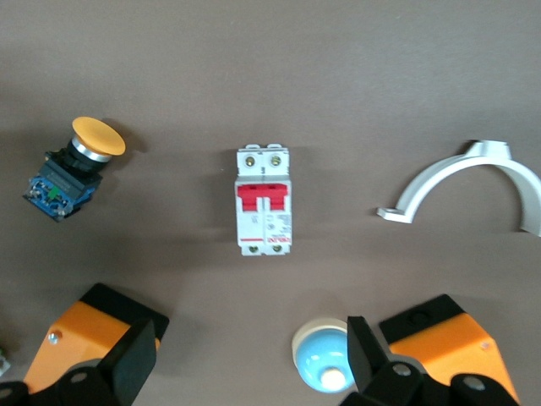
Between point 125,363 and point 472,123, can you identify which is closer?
point 125,363

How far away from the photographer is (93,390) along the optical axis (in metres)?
0.10

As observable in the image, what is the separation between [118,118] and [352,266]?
9.17 inches

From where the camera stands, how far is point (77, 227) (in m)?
0.28

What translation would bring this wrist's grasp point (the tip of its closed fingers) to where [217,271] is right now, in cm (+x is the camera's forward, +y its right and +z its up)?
(13.1, -3.9, 0.0)

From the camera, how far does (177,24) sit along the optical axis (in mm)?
241

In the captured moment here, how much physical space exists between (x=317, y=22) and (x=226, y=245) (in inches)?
7.58

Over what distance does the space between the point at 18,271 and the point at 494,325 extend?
448 mm

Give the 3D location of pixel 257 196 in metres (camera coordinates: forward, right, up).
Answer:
(0.206, -0.009, 0.005)

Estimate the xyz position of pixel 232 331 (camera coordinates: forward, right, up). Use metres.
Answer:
(0.312, -0.038, -0.122)

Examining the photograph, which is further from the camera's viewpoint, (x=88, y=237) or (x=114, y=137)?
(x=88, y=237)

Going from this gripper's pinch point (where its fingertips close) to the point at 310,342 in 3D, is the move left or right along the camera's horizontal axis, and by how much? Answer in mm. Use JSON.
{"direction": "right", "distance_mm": 45}

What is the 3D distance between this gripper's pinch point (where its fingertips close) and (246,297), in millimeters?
141

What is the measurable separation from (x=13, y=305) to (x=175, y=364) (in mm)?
160

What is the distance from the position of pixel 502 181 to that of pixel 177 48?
285 mm

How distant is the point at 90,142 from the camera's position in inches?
8.98

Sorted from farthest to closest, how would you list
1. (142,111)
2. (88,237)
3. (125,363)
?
(88,237)
(142,111)
(125,363)

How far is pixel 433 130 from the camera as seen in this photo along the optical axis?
0.862ft

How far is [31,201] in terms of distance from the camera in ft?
0.81

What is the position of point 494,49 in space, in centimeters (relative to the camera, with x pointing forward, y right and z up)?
(24.7, 16.9, 11.8)

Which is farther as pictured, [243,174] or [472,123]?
[472,123]

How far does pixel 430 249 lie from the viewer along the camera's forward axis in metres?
0.29

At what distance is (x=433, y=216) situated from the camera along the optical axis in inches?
11.11

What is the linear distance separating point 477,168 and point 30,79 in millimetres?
364

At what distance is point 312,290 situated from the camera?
0.30 m

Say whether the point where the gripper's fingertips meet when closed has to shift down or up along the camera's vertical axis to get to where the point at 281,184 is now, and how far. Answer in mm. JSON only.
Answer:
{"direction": "up", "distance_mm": 72}

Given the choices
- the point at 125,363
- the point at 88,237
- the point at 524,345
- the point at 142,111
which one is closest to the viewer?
the point at 125,363
